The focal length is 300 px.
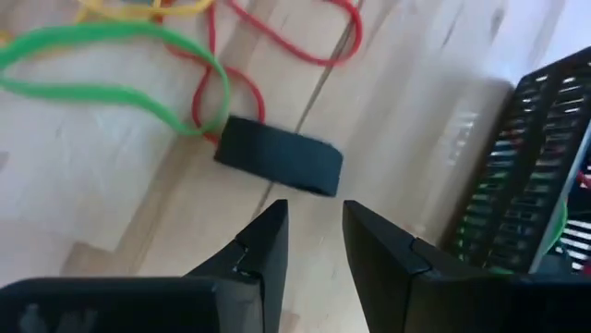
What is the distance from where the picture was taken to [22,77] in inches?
3.96

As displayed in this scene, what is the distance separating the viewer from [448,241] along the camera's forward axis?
0.168m

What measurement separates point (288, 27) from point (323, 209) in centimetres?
8.4

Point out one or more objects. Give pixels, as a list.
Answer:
- small thick black band (280, 155)

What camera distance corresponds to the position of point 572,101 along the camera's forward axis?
0.468 ft

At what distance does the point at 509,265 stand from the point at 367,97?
9.6 cm

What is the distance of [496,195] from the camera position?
0.154 m

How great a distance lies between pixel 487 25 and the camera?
177 millimetres

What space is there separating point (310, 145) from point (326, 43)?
5.4 cm

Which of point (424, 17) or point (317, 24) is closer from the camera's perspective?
point (317, 24)

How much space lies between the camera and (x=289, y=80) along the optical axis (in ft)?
0.442

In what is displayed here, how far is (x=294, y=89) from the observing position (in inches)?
5.34

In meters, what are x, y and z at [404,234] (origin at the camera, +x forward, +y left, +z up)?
(0.080, -0.030, -0.018)

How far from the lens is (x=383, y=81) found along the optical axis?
0.153m

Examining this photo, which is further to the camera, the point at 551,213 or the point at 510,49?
the point at 510,49

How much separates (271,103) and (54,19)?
0.266 ft

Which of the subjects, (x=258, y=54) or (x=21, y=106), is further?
(x=258, y=54)

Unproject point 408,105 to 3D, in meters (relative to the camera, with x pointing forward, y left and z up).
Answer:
(0.159, -0.061, 0.031)
